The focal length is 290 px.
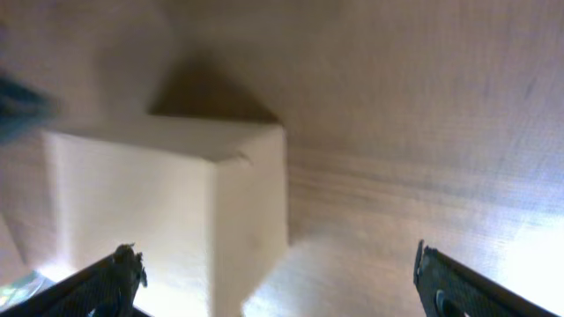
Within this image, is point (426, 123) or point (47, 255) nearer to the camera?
point (426, 123)

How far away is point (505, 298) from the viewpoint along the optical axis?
0.06m

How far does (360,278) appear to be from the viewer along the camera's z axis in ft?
0.91

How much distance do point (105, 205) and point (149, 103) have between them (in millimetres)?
148

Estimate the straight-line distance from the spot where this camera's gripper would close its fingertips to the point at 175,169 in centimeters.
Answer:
12.8

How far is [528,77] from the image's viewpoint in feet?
0.57

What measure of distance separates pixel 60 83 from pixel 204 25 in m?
0.30

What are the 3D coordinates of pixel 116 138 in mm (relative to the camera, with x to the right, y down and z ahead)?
(-136, -16, 237)

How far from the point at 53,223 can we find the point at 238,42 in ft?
2.03

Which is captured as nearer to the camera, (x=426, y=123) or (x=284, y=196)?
(x=426, y=123)

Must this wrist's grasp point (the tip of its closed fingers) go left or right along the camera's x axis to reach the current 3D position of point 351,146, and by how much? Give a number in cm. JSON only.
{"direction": "right", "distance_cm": 6.1}

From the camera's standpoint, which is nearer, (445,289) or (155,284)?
(445,289)

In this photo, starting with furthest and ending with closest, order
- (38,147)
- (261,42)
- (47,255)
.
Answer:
(47,255) > (38,147) > (261,42)

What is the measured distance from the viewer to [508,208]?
0.20 m

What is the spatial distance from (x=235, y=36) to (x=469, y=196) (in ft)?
0.77

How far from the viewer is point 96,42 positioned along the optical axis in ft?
1.18

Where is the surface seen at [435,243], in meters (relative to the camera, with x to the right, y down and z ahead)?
(0.128, 0.070, 0.232)

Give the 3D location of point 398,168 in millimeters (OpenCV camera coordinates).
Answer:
(96, 9, 229)

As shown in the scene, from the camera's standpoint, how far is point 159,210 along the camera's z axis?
21.3 cm

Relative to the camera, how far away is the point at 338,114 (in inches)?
9.41

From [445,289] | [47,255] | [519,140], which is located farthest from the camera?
[47,255]

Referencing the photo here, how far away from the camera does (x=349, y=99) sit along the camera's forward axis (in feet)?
0.76

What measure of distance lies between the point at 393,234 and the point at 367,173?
59 mm

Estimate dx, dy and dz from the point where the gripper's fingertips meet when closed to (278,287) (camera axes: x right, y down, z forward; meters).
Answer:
(0.000, 0.117, 0.240)

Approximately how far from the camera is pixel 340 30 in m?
0.22

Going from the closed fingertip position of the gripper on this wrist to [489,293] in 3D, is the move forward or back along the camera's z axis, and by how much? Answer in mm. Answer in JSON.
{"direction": "back", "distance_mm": 31}

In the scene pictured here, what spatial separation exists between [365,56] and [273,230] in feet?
0.56
